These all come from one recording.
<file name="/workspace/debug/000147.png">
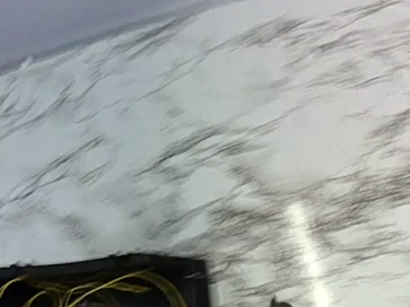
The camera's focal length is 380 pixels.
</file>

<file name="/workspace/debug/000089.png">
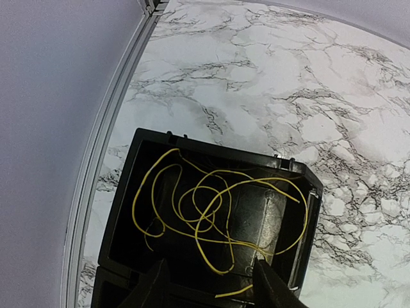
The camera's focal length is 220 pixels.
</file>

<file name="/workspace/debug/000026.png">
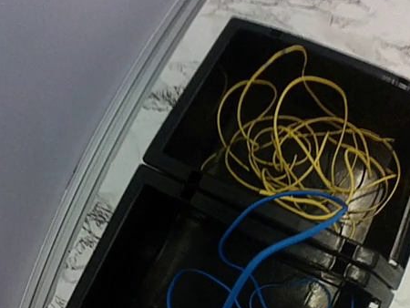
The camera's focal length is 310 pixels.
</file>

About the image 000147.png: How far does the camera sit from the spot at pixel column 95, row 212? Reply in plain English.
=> About 0.368m.
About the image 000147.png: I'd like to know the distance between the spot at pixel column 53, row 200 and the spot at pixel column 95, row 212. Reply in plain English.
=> Straight line: 0.053m.
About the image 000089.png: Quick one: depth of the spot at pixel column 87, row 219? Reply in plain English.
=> About 0.255m from the camera.
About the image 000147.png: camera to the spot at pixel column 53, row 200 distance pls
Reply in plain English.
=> Close to 0.382m.
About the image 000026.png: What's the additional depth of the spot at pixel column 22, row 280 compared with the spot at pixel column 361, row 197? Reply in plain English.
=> Roughly 0.073m.
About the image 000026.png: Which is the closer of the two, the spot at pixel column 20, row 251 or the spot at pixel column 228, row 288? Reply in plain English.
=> The closer one is the spot at pixel column 228, row 288.
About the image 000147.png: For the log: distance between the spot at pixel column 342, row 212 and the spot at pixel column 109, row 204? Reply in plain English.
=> Just about 0.222m.
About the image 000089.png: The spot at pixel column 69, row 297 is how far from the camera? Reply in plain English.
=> Its depth is about 0.236m.
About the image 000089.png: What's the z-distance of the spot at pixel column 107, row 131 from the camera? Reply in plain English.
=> I'd say 0.285m.
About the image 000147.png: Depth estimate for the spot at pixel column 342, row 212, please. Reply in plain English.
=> Roughly 0.330m from the viewpoint.
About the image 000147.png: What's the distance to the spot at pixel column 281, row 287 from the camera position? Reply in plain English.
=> It's about 0.309m away.
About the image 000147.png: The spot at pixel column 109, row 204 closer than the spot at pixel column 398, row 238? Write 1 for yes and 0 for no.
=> 0
